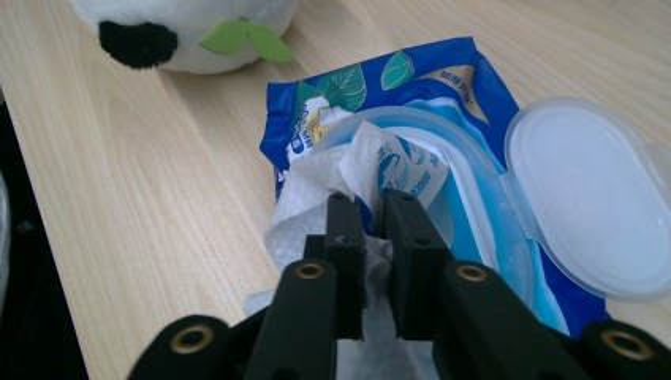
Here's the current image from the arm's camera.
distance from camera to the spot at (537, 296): 13 centimeters.
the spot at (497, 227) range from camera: 13 centimeters.
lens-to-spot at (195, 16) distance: 18 centimeters.
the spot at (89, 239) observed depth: 20 centimeters.
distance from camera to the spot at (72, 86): 25 centimeters.
